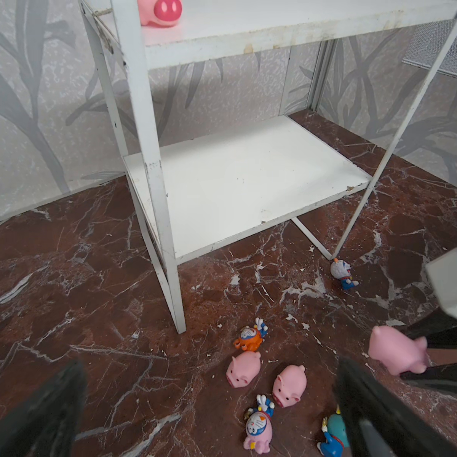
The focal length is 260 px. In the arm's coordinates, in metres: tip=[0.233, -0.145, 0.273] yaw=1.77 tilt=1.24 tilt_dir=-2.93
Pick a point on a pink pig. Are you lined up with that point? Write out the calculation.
Pink pig: at (243, 368)
Spot straight below the gripper: (211, 455)
Offset right in the image ≈ 0.041 m
Offset up in the image ≈ 0.076 m
Image right, in the arm's axes = (cos(yaw), sin(yaw)) = (cos(1.77), sin(1.77)) = (-0.198, 0.980)
Image up, in the arm's axes = (-sin(yaw), cos(yaw)) = (-0.980, -0.198)
Move = offset right × image right + offset up × image up = 0.041 × (-0.198, 0.980) + 0.076 × (-0.980, -0.198) = (-0.083, 0.025) m
Goal = tip + move = (0.233, -0.145) + (-0.083, 0.025) = (0.150, -0.120) m
Length of the move = √((-0.083)² + 0.025²) = 0.087 m
Lined up (within 0.02 m)? 0.087 ≥ 0.02, so no
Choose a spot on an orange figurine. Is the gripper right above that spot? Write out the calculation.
Orange figurine: at (251, 338)
Spot straight below the gripper: (211, 455)
Offset right in the image ≈ 0.054 m
Offset up in the image ≈ 0.111 m
Image right, in the arm's axes = (cos(yaw), sin(yaw)) = (cos(1.77), sin(1.77)) = (-0.198, 0.980)
Image up, in the arm's axes = (-sin(yaw), cos(yaw)) = (-0.980, -0.198)
Move = offset right × image right + offset up × image up = 0.054 × (-0.198, 0.980) + 0.111 × (-0.980, -0.198) = (-0.119, 0.031) m
Goal = tip + move = (0.233, -0.145) + (-0.119, 0.031) = (0.114, -0.114) m
Length of the move = √((-0.119)² + 0.031²) = 0.123 m
Lined up (within 0.02 m)? 0.123 ≥ 0.02, so no
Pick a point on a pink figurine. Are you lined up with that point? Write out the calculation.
Pink figurine: at (398, 351)
Spot straight below the gripper: (211, 455)
Offset right in the image ≈ 0.152 m
Offset up in the image ≈ 0.048 m
Image right, in the arm's axes = (cos(yaw), sin(yaw)) = (cos(1.77), sin(1.77)) = (-0.198, 0.980)
Image up, in the arm's axes = (-sin(yaw), cos(yaw)) = (-0.980, -0.198)
Move = offset right × image right + offset up × image up = 0.152 × (-0.198, 0.980) + 0.048 × (-0.980, -0.198) = (-0.077, 0.139) m
Goal = tip + move = (0.233, -0.145) + (-0.077, 0.139) = (0.156, -0.006) m
Length of the move = √((-0.077)² + 0.139²) = 0.159 m
Lined up (within 0.02 m)? 0.159 ≥ 0.02, so no
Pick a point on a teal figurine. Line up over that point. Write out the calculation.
Teal figurine: at (332, 427)
Spot straight below the gripper: (211, 455)
Offset right in the image ≈ 0.135 m
Offset up in the image ≈ 0.020 m
Image right, in the arm's axes = (cos(yaw), sin(yaw)) = (cos(1.77), sin(1.77)) = (-0.198, 0.980)
Image up, in the arm's axes = (-sin(yaw), cos(yaw)) = (-0.980, -0.198)
Move = offset right × image right + offset up × image up = 0.135 × (-0.198, 0.980) + 0.020 × (-0.980, -0.198) = (-0.046, 0.128) m
Goal = tip + move = (0.233, -0.145) + (-0.046, 0.128) = (0.187, -0.017) m
Length of the move = √((-0.046)² + 0.128²) = 0.136 m
Lined up already (within 0.02 m)? 0.136 ≥ 0.02, so no
